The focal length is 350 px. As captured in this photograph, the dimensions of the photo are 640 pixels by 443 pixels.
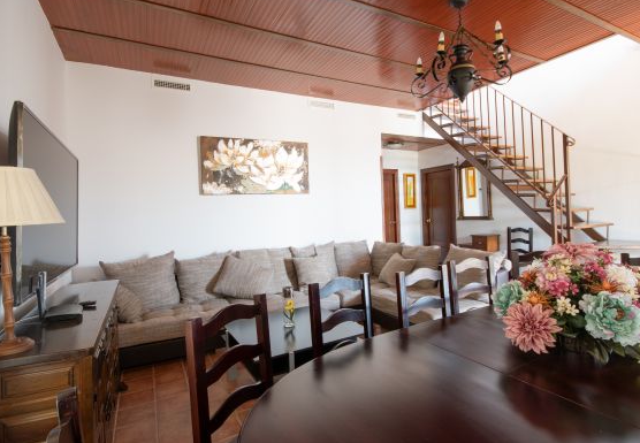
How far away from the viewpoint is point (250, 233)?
178 inches

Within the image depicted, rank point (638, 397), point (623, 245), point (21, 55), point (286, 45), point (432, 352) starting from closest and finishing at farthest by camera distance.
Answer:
point (638, 397)
point (432, 352)
point (21, 55)
point (286, 45)
point (623, 245)

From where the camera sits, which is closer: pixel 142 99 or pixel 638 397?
pixel 638 397

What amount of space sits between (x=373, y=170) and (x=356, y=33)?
248 centimetres

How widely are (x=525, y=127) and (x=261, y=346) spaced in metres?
6.16

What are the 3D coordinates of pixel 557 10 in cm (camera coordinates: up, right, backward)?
(183, 206, -290)

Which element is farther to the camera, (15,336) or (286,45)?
(286,45)

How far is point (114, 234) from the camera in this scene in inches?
152

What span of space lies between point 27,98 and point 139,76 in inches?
74.0

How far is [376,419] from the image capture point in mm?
918

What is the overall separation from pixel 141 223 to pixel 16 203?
2813mm

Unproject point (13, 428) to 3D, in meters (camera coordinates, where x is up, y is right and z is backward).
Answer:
(-0.74, -1.10, -1.33)

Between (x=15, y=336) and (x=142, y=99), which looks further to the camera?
(x=142, y=99)

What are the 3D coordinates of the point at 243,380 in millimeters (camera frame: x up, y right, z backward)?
(-1257, -602, -2855)

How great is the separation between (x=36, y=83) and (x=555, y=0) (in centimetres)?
405

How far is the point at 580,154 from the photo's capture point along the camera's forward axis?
5.12 meters

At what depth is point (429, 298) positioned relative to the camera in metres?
1.86

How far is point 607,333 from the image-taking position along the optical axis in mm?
1100

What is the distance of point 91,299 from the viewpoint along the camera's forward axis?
7.45 ft

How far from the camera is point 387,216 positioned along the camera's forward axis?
7521 millimetres

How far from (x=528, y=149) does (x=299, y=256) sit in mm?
4349

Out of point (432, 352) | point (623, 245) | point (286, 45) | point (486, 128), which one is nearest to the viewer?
point (432, 352)

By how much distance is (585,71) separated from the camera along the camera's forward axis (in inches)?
197
